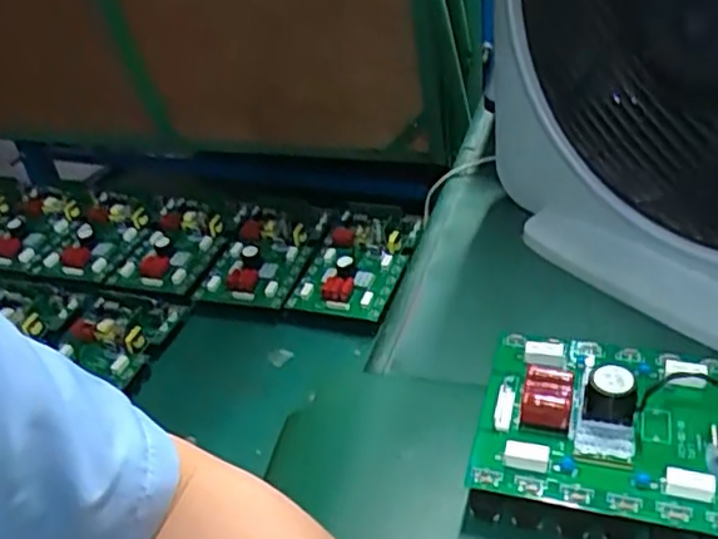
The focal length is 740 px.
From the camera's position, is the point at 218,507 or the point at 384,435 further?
the point at 384,435

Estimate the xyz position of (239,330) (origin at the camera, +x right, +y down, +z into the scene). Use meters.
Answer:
(-0.145, 0.074, 0.903)

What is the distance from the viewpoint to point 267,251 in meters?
0.988

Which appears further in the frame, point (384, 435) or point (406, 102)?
point (406, 102)

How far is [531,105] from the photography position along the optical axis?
0.561 m

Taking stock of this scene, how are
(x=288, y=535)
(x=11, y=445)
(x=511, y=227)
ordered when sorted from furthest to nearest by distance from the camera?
(x=511, y=227), (x=288, y=535), (x=11, y=445)

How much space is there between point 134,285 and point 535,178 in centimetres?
56.3

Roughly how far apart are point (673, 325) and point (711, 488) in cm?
16.8

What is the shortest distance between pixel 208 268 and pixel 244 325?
110 millimetres

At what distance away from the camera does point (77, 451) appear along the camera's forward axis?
31.9cm

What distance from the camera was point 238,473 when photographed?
0.382 meters

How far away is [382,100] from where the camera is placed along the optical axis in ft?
3.050

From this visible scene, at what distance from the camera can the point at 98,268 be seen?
3.256 feet

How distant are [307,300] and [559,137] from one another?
0.435 metres

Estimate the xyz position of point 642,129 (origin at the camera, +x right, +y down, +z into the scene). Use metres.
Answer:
(0.185, -0.091, 0.483)

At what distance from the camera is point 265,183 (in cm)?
113.8

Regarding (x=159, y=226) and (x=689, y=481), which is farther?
(x=159, y=226)

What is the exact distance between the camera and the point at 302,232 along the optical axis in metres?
0.989

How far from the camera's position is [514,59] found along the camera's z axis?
552 mm

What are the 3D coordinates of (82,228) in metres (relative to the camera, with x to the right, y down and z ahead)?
(-0.396, -0.058, 1.056)

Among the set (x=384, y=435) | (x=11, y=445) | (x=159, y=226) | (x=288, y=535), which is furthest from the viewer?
(x=159, y=226)

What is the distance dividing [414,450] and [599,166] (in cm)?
24.6

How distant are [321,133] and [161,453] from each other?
701mm
